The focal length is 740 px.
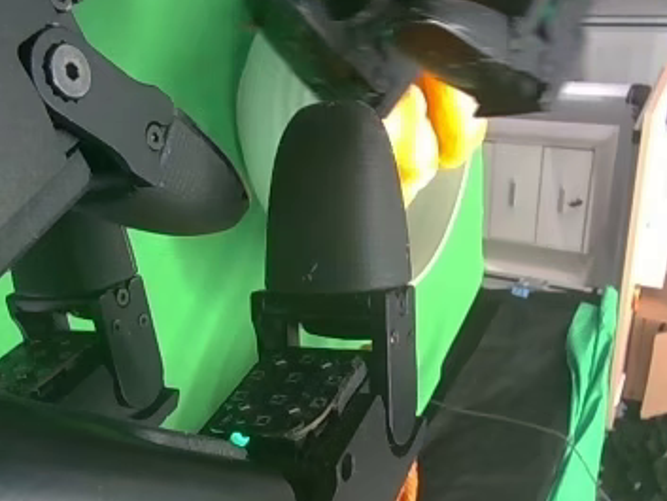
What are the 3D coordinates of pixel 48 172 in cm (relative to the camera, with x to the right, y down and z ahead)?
(-4.2, -1.1, 10.7)

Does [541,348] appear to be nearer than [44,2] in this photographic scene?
No

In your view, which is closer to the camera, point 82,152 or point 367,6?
point 82,152

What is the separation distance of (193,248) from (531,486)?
0.888m

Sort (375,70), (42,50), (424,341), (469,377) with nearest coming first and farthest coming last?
(42,50) → (375,70) → (424,341) → (469,377)

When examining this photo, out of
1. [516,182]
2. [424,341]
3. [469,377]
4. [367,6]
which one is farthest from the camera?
[516,182]

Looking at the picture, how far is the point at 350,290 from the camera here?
7.11 inches

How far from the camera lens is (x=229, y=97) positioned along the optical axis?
40.8 cm

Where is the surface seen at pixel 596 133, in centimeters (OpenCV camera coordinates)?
(80.8, -35.7, 233.7)

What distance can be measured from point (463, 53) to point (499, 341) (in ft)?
3.973

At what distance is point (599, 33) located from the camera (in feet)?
8.596

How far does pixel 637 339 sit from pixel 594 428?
4.128 feet

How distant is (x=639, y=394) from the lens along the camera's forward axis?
2.501 meters

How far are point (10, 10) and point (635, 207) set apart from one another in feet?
7.207

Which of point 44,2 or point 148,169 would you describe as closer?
point 44,2

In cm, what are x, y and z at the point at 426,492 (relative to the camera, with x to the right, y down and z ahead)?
(14.4, 37.7, 112.3)

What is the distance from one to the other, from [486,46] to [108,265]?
0.114m

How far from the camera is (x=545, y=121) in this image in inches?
95.00

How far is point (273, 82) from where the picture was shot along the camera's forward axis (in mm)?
392

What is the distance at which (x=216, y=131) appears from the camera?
1.311ft

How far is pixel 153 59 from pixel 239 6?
0.074 meters

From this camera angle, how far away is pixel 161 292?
14.76 inches

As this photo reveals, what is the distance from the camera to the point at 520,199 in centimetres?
251.1
